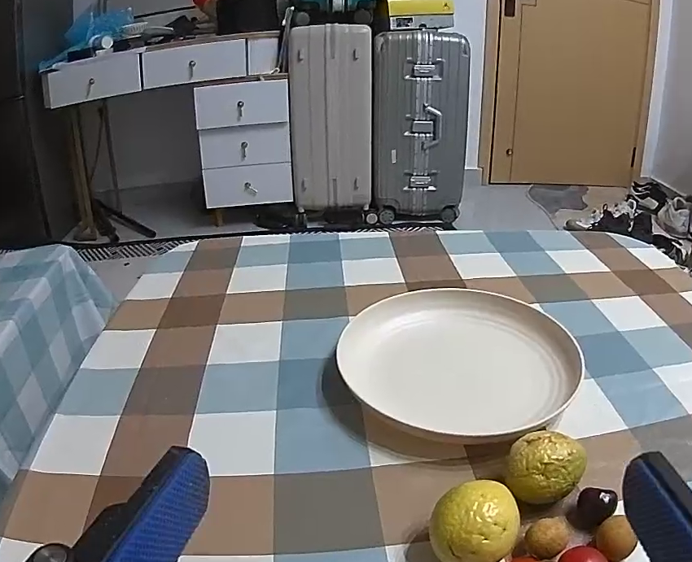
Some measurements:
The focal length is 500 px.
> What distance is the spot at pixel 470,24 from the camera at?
205 cm
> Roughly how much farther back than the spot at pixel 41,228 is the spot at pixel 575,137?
51 cm
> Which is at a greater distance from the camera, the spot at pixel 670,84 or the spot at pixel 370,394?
The spot at pixel 670,84
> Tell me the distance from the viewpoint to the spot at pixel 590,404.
35 cm
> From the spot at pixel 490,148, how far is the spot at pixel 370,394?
222 cm
